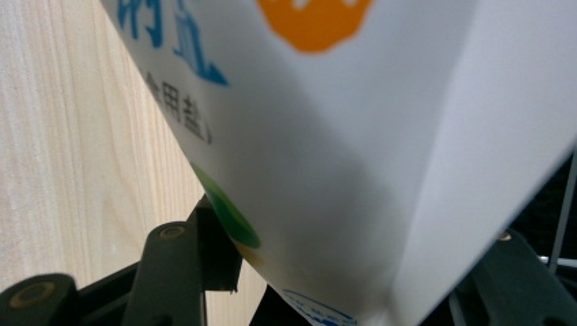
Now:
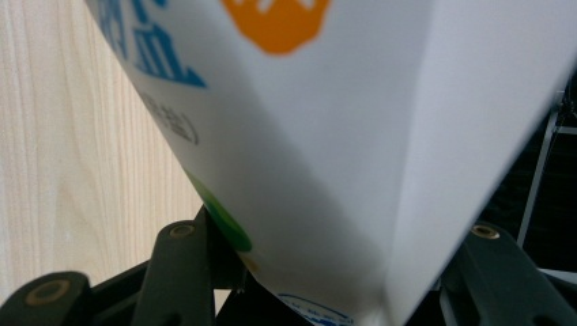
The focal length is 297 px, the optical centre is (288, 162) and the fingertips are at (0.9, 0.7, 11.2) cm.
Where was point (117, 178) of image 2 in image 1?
[154, 190]
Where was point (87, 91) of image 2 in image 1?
[124, 107]
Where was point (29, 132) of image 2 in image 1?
[75, 151]
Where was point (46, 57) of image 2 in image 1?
[87, 77]
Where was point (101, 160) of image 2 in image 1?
[139, 174]
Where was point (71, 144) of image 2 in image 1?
[112, 160]
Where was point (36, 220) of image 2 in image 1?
[85, 235]
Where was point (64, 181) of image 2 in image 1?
[107, 195]
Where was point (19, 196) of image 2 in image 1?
[70, 213]
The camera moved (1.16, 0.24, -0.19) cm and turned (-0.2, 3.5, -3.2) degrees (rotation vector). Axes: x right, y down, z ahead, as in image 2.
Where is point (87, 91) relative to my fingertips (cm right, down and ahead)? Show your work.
Same point in image 1: (124, 107)
Lens distortion: small
Without the rotation = (124, 107) rotated by (0.2, -3.5, 3.2) degrees = (103, 94)
Shift in x = 103 - 87 = 16 px
Pixels from centre = 103 - 288 = -185 px
Depth = (focal length * move right - pixels from centre * move ahead) / shift = (297 * 1.16 - (-185) * (-0.19)) / 16 = (344.52 - 35.15) / 16 = 309.37 / 16 = 19.3 cm
Right of the camera = (x - centre x) * depth / focal length = (87 - 288) * 19.3 / 297 = -13.1 cm
Down from the camera = (y - centre y) * depth / focal length = (91 - 162) * 19.3 / 297 = -4.6 cm
From the fingertips = (right, down, depth) - fingertips = (-13.1, -4.6, 19.3) - (0.9, 0.7, 11.2) = (-14.0, -5.3, 8.1) cm
Between the fingers? no
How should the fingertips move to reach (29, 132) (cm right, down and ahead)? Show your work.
Same point in image 1: (75, 151)
Lens distortion: small
Without the rotation = (75, 151) rotated by (0.2, -3.5, 3.2) degrees = (47, 136)
Shift in x = 47 - 29 = 18 px
Pixels from centre = 47 - 288 = -241 px
Depth = (focal length * move right - pixels from centre * move ahead) / shift = (297 * 1.16 - (-241) * (-0.19)) / 18 = (344.52 - 45.79) / 18 = 298.73 / 18 = 16.6 cm
Right of the camera = (x - centre x) * depth / focal length = (29 - 288) * 16.6 / 297 = -14.5 cm
Down from the camera = (y - centre y) * depth / focal length = (132 - 162) * 16.6 / 297 = -1.7 cm
From the fingertips = (right, down, depth) - fingertips = (-14.5, -1.7, 16.6) - (0.9, 0.7, 11.2) = (-15.4, -2.4, 5.4) cm
Between the fingers? no
